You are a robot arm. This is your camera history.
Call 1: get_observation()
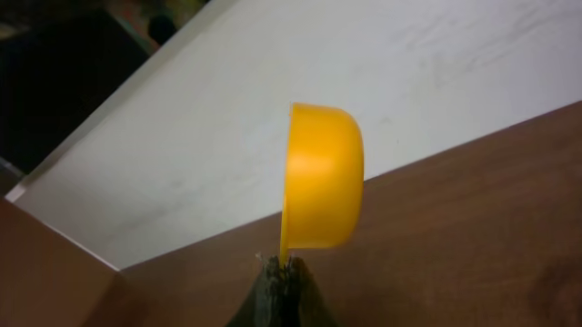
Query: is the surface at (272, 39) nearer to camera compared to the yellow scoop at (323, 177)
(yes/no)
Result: no
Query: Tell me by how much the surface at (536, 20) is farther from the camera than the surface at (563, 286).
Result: 9.4 centimetres
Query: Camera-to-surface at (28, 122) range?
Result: 80.9 centimetres
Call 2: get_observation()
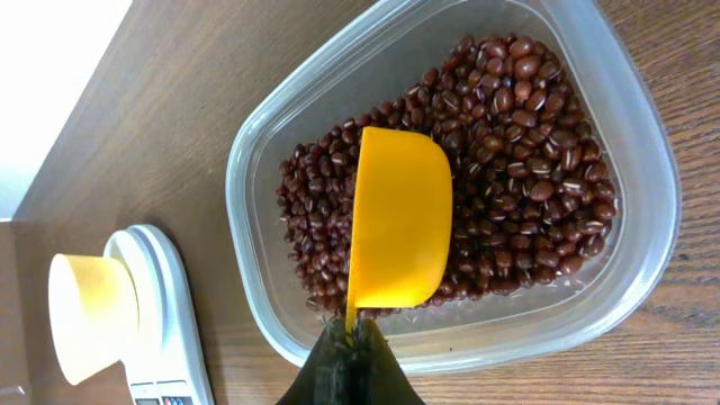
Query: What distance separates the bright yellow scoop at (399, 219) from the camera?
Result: 10.0 centimetres
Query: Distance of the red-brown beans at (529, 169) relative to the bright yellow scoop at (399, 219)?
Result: 5.6 centimetres
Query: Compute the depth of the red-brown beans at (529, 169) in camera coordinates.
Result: 12.5 centimetres
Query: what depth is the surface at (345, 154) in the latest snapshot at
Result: 16.7 centimetres
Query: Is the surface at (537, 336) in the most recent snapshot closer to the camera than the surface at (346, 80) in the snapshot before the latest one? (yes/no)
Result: yes
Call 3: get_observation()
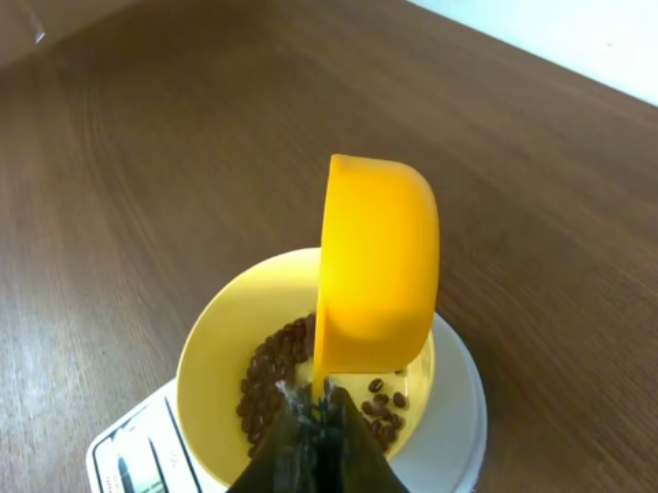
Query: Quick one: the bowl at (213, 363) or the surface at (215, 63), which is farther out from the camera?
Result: the surface at (215, 63)
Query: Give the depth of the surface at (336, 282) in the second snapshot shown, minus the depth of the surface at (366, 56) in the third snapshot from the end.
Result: -25.8 centimetres
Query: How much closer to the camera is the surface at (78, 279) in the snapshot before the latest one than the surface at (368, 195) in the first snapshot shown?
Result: 21.1 centimetres
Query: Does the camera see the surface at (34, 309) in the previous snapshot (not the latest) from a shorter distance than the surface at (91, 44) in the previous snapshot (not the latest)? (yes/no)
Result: no
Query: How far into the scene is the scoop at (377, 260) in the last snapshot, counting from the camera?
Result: 9.7 centimetres
